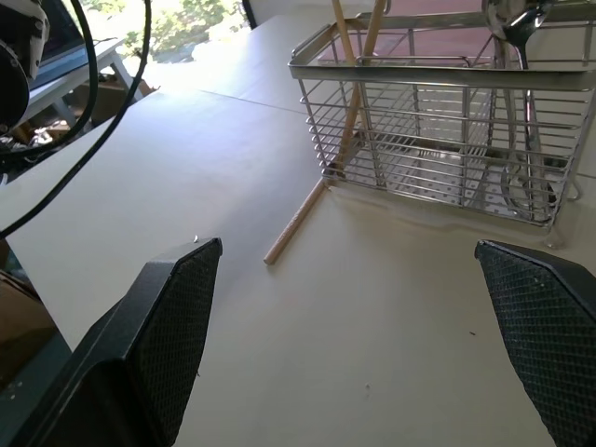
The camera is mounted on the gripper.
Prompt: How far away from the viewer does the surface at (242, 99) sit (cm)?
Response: About 61.4 cm

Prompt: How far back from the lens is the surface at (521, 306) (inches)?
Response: About 3.2 in

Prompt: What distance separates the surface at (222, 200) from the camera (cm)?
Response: About 42.6 cm

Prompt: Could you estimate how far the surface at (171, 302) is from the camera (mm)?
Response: About 69 mm

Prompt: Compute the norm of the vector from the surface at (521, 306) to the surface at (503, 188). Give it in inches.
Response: About 9.7 in

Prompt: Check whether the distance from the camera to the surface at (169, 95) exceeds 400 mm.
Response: Yes

